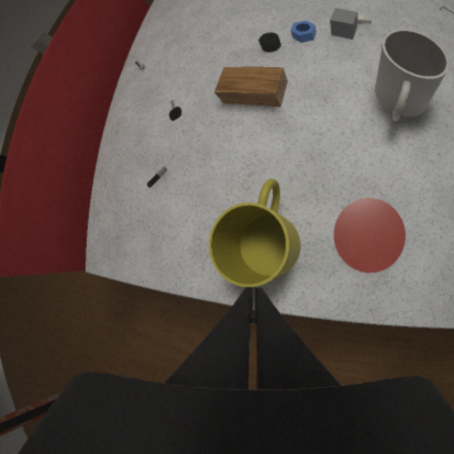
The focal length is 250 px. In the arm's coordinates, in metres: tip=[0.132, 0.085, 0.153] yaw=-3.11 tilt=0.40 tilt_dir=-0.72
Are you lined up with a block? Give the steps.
Block: at (252, 86)
Where the gripper would land: (296, 267)
Offset right in the image ≈ -0.056 m
Offset up in the image ≈ 0.260 m
Image right, in the arm's axes = (cos(yaw), sin(yaw)) = (cos(-3.11), sin(-3.11)) = (-1.000, -0.032)
Image up, in the arm's axes = (-sin(yaw), cos(yaw)) = (0.032, -1.000)
Move = offset right × image right + offset up × image up = -0.056 × (-1.000, -0.032) + 0.260 × (0.032, -1.000) = (0.064, -0.258) m
New position = tip + move = (0.132, 0.085) + (0.064, -0.258) = (0.196, -0.173) m
Distance to move = √(0.064² + (-0.258)²) = 0.266 m
Lined up (within 0.02 m)? 0.266 ≥ 0.02, so no
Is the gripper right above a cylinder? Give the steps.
Cylinder: at (269, 42)
Where the gripper would land: (296, 267)
Offset right in the image ≈ -0.032 m
Offset up in the image ≈ 0.367 m
Image right, in the arm's axes = (cos(yaw), sin(yaw)) = (cos(-3.11), sin(-3.11)) = (-1.000, -0.032)
Image up, in the arm's axes = (-sin(yaw), cos(yaw)) = (0.032, -1.000)
Move = offset right × image right + offset up × image up = -0.032 × (-1.000, -0.032) + 0.367 × (0.032, -1.000) = (0.044, -0.366) m
New position = tip + move = (0.132, 0.085) + (0.044, -0.366) = (0.176, -0.281) m
Distance to move = √(0.044² + (-0.366)²) = 0.369 m
Lined up (within 0.02 m)? 0.369 ≥ 0.02, so no
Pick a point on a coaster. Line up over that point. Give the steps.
Coaster: at (369, 235)
Where the gripper would land: (296, 267)
Offset right in the image ≈ 0.097 m
Offset up in the image ≈ 0.043 m
Image right, in the arm's axes = (cos(yaw), sin(yaw)) = (cos(-3.11), sin(-3.11)) = (-1.000, -0.032)
Image up, in the arm's axes = (-sin(yaw), cos(yaw)) = (0.032, -1.000)
Move = offset right × image right + offset up × image up = 0.097 × (-1.000, -0.032) + 0.043 × (0.032, -1.000) = (-0.096, -0.046) m
New position = tip + move = (0.132, 0.085) + (-0.096, -0.046) = (0.036, 0.039) m
Distance to move = √((-0.096)² + (-0.046)²) = 0.106 m
Lined up to begin with (within 0.02 m)? 0.106 ≥ 0.02, so no
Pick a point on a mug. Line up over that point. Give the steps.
Mug: at (254, 241)
Where the gripper would land: (296, 267)
Offset right in the image ≈ -0.058 m
Offset up in the image ≈ 0.035 m
Image right, in the arm's axes = (cos(yaw), sin(yaw)) = (cos(-3.11), sin(-3.11)) = (-1.000, -0.032)
Image up, in the arm's axes = (-sin(yaw), cos(yaw)) = (0.032, -1.000)
Move = offset right × image right + offset up × image up = -0.058 × (-1.000, -0.032) + 0.035 × (0.032, -1.000) = (0.059, -0.033) m
New position = tip + move = (0.132, 0.085) + (0.059, -0.033) = (0.191, 0.052) m
Distance to move = √(0.059² + (-0.033)²) = 0.068 m
Lined up to begin with (within 0.02 m)? 0.068 ≥ 0.02, so no
